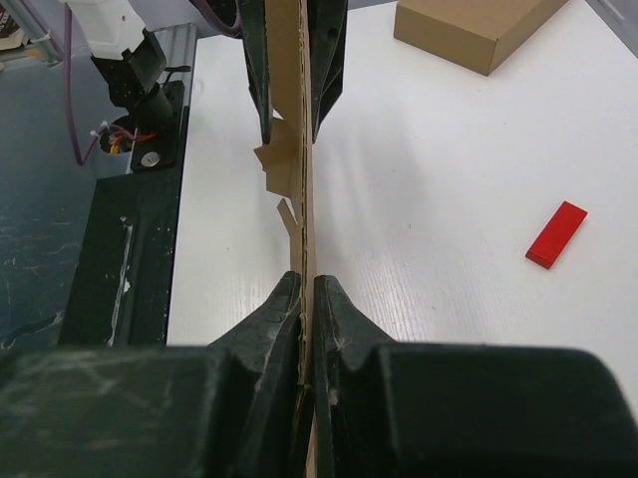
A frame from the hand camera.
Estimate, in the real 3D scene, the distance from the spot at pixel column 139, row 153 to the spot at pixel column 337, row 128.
31 cm
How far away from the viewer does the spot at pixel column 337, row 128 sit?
59 cm
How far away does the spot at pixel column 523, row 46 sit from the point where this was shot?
63 cm
